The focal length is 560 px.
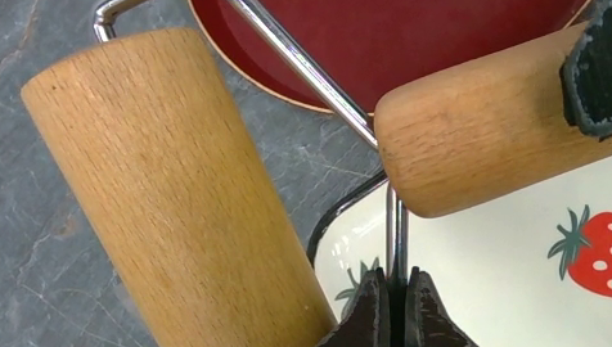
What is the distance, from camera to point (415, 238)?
0.333m

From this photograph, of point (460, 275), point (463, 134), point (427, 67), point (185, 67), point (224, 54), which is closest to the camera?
point (463, 134)

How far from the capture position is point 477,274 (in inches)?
12.33

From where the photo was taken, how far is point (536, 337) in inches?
11.52

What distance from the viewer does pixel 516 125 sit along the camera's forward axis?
0.098 metres

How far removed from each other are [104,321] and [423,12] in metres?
0.307

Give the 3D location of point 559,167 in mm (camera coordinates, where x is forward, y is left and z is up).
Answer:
(103, -49, 1)

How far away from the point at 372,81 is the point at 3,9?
1.075 ft

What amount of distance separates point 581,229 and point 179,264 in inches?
9.89

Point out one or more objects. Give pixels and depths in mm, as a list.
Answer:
- wooden roller (178, 202): 119 mm

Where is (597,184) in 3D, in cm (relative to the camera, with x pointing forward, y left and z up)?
(29.4, -16.5, -0.5)

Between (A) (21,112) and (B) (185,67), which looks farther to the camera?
(A) (21,112)

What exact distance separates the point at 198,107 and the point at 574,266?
0.250 meters

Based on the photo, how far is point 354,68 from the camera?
0.369 meters

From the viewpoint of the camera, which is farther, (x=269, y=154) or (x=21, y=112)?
(x=21, y=112)

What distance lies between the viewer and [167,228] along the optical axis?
0.119 meters

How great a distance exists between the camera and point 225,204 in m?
0.121

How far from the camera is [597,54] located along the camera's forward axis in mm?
74
